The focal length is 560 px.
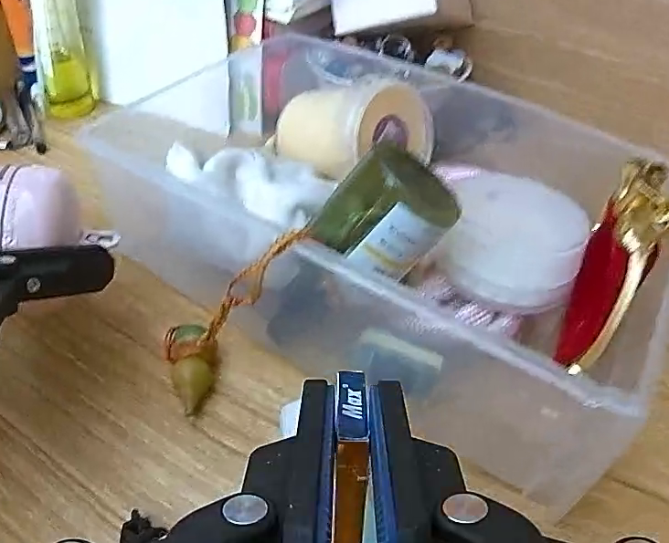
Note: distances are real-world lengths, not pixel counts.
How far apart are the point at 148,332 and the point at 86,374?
3.6 cm

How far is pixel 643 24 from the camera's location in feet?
1.008

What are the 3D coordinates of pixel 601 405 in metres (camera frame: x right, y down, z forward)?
(0.074, 0.038, 0.141)

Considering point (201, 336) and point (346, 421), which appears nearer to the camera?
point (346, 421)

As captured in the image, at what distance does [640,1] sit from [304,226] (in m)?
0.276

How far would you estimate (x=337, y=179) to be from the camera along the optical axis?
0.277 meters

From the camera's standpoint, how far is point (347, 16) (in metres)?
0.339

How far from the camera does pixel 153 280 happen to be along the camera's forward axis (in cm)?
27.9

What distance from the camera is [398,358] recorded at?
0.191m

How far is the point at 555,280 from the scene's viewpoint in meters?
0.216

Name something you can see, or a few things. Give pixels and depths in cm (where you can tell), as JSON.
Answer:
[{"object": "dark green cylinder", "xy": [388, 204], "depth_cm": 18.8}, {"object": "cream tub", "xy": [355, 124], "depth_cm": 26.8}, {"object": "acorn-like charm", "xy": [194, 360], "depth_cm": 22.7}, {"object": "round white lid", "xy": [511, 238], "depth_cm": 22.2}, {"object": "twisted cord", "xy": [253, 285]}, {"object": "thin blue packet", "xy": [350, 420], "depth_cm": 11.1}]

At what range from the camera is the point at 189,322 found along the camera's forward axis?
0.259 m

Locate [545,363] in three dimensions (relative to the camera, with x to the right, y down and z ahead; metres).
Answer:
(0.060, 0.027, 0.152)

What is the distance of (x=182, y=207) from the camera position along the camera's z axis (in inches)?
8.58

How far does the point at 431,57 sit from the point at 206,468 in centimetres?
28.0

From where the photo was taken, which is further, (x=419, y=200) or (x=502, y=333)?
(x=502, y=333)

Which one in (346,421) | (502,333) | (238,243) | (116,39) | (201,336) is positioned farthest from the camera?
(116,39)

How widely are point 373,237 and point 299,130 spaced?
124 millimetres
